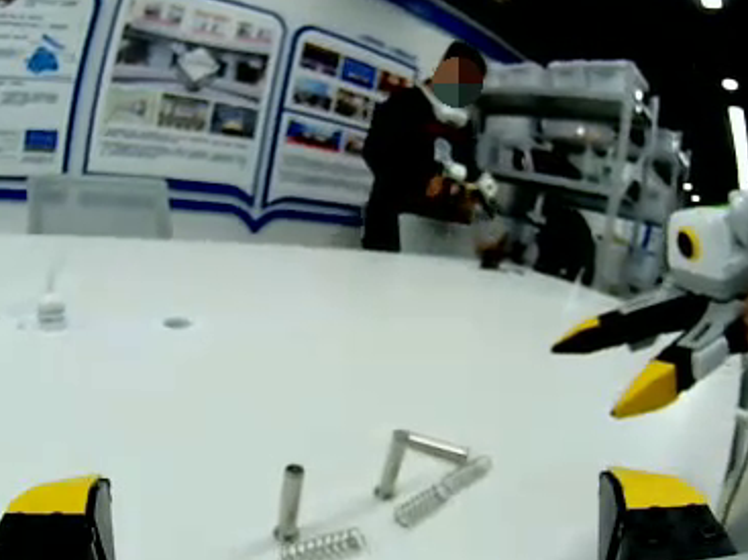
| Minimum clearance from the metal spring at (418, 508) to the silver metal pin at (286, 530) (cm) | 7.2 cm |
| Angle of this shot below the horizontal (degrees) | 12° |
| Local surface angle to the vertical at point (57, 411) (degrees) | 90° |
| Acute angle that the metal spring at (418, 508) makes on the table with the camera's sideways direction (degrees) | 46° |
